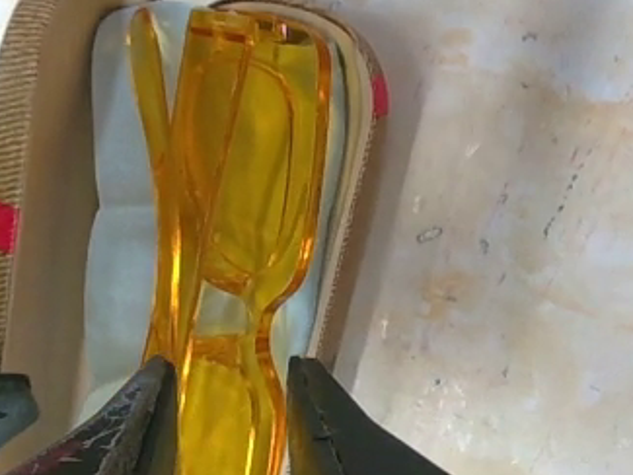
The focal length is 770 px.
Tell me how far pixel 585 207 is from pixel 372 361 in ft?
0.209

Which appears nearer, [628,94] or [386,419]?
[628,94]

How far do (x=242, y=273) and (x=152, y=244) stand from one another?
0.021 meters

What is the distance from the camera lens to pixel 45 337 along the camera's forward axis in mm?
160

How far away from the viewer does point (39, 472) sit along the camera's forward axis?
8.5 centimetres

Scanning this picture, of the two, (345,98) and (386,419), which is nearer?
(345,98)

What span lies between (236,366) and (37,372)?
4.4cm

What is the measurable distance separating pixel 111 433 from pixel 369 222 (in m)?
0.105

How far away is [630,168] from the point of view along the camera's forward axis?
0.550 feet

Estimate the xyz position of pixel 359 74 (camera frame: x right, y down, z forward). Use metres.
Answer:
(0.009, -0.034, 0.161)

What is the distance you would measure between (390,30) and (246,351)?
0.082 m

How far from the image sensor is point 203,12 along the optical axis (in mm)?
160

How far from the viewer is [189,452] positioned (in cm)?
17.6

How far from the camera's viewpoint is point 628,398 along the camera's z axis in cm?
17.4

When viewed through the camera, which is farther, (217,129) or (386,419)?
(386,419)

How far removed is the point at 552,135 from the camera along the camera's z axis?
17.3cm

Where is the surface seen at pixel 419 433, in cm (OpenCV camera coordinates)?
(2.6, 5.0, 19.5)

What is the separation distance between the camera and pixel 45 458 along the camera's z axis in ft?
0.294

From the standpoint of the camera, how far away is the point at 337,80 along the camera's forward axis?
16.0 centimetres

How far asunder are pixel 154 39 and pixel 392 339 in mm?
93

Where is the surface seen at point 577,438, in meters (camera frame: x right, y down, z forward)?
(0.060, 0.047, 0.180)
